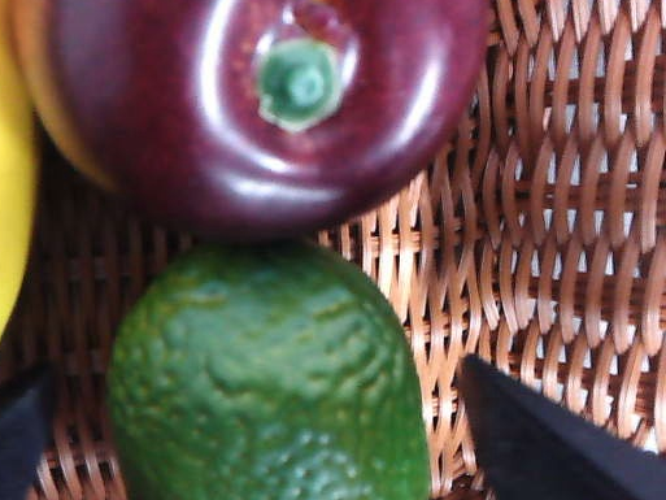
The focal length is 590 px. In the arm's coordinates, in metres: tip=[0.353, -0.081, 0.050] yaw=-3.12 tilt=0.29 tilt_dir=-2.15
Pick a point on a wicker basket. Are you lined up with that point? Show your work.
Wicker basket: pixel (562, 179)
Spot straight below the gripper: (264, 373)
Error right in the image: about 0.067 m
Error up in the image: about 0.040 m
Image right, in the arm's axes = (cos(yaw), sin(yaw)) = (cos(-3.12), sin(-3.12)) = (-1.000, -0.022)
Image up, in the arm's axes = (-sin(yaw), cos(yaw)) = (0.022, -1.000)
Move = error right * image right + error up * image up = 0.067 * (-1.000, -0.022) + 0.040 * (0.022, -1.000) = (-0.066, -0.041) m
Goal = tip + move = (0.353, -0.081) + (-0.066, -0.041) = (0.287, -0.122) m
Length of the move = sqrt((-0.066)^2 + (-0.041)^2) = 0.078 m
Lined up (within 0.02 m)? 0.078 >= 0.02, so no
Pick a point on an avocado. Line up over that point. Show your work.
Avocado: pixel (271, 400)
Spot straight below the gripper: (264, 373)
Error right in the image: about -0.005 m
Error up in the image: about 0.008 m, ignoring height (the point only appears below the landing spot because of the viewpoint)
Image right, in the arm's axes = (cos(yaw), sin(yaw)) = (cos(-3.12), sin(-3.12)) = (-1.000, -0.022)
Image up, in the arm's axes = (-sin(yaw), cos(yaw)) = (0.022, -1.000)
Move = error right * image right + error up * image up = -0.005 * (-1.000, -0.022) + 0.008 * (0.022, -1.000) = (0.005, -0.008) m
Goal = tip + move = (0.353, -0.081) + (0.005, -0.008) = (0.358, -0.089) m
Length of the move = sqrt(0.005^2 + (-0.008)^2) = 0.009 m
Lined up before moving (within 0.02 m)? 0.009 < 0.02, so yes
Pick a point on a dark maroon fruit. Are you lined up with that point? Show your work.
Dark maroon fruit: pixel (264, 64)
Spot straight below the gripper: (264, 373)
Error right in the image: about -0.007 m
Error up in the image: about 0.056 m
Image right, in the arm's axes = (cos(yaw), sin(yaw)) = (cos(-3.12), sin(-3.12)) = (-1.000, -0.022)
Image up, in the arm's axes = (-sin(yaw), cos(yaw)) = (0.022, -1.000)
Move = error right * image right + error up * image up = -0.007 * (-1.000, -0.022) + 0.056 * (0.022, -1.000) = (0.008, -0.056) m
Goal = tip + move = (0.353, -0.081) + (0.008, -0.056) = (0.361, -0.137) m
Length of the move = sqrt(0.008^2 + (-0.056)^2) = 0.057 m
Lined up (within 0.02 m)? 0.057 >= 0.02, so no
